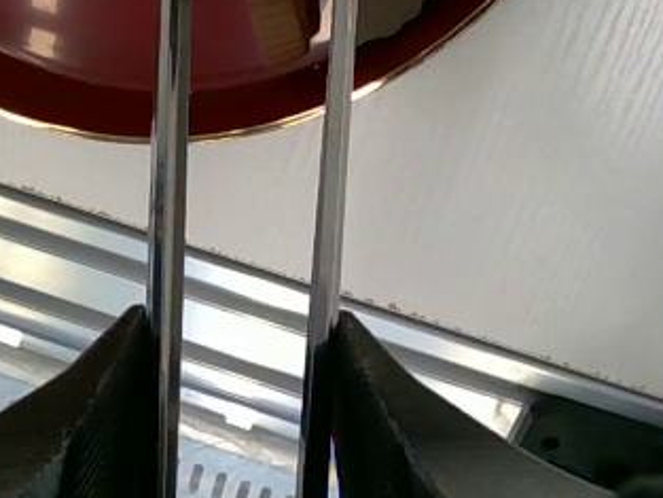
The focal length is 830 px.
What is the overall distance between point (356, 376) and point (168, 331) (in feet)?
0.120

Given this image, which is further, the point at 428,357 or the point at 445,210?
the point at 428,357

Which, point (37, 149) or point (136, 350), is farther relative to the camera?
point (37, 149)

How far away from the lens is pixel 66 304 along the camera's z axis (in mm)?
337

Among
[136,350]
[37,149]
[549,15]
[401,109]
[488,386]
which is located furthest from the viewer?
[488,386]

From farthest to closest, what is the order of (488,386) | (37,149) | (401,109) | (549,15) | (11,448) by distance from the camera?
(488,386), (37,149), (401,109), (549,15), (11,448)

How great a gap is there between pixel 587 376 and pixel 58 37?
0.756 feet

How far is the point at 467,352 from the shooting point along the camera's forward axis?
32.3 centimetres

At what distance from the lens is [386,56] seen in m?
0.252

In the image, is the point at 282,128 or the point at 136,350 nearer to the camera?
the point at 136,350

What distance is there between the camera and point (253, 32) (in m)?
0.269

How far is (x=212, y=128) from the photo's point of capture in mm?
266

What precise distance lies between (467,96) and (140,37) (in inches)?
4.38

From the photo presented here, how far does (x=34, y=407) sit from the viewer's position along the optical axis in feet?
0.309

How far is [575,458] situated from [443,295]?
0.083m

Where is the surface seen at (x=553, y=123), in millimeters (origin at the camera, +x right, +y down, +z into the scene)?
(72, -41, 277)

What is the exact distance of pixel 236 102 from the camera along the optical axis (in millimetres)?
270

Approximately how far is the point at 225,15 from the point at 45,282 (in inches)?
5.49

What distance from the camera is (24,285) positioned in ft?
1.103

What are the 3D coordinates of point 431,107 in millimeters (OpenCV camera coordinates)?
(33, -47, 279)

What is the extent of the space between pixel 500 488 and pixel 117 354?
0.060 meters

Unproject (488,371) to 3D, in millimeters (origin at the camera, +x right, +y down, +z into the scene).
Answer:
(59, 47, 326)

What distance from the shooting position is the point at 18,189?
31.6cm
